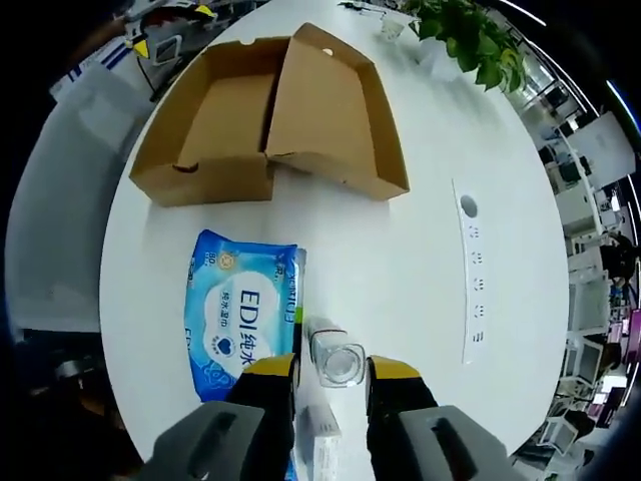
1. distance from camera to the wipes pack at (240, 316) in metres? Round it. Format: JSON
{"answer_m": 0.18}
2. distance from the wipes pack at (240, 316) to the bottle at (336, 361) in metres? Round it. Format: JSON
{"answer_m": 0.12}
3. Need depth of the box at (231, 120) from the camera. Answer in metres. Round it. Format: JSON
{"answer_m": 0.25}
